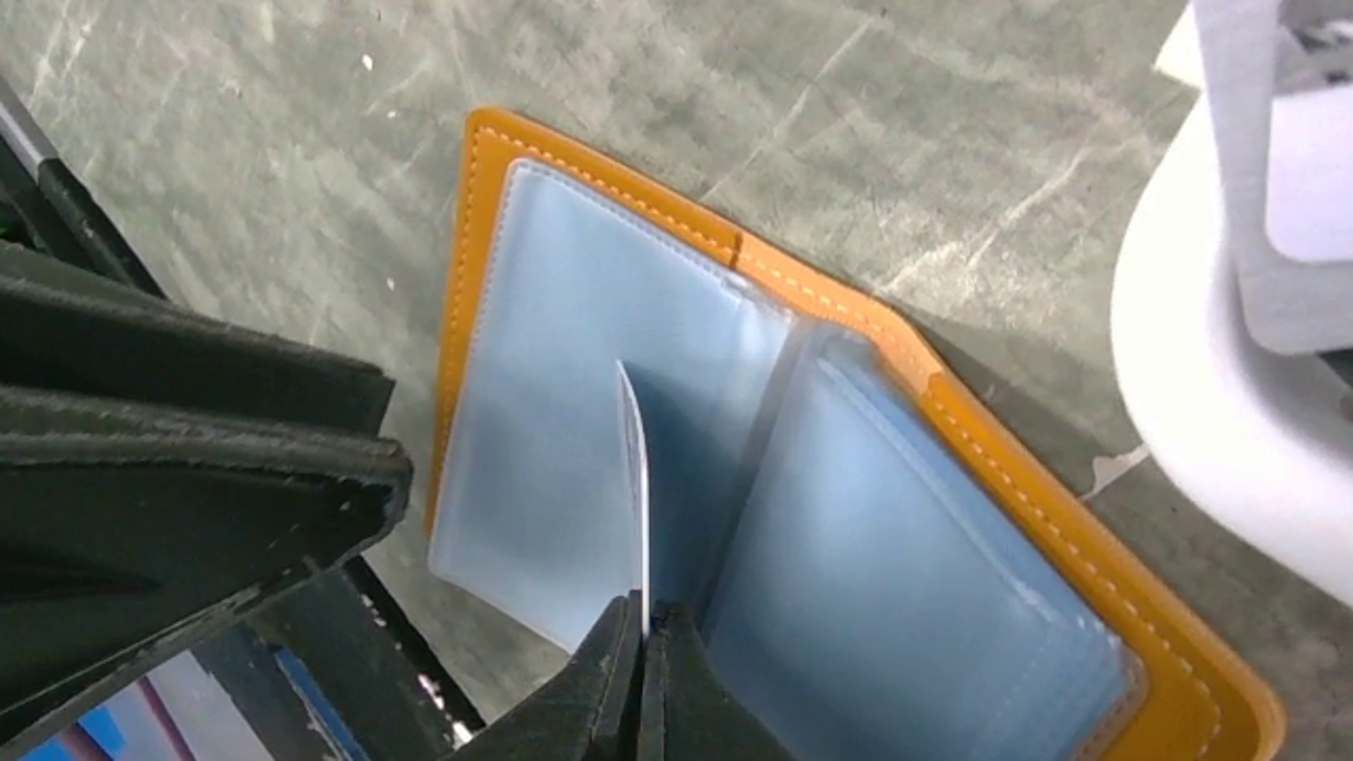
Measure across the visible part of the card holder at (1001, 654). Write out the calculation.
Actual size ≈ 16.0 cm
Edges: (444, 326), (1264, 760)
Size in pixels = sqrt((1264 - 444)^2 + (760 - 326)^2) = 928 px
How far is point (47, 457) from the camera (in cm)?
10.5
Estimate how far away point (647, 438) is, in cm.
16.3
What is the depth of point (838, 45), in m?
0.125
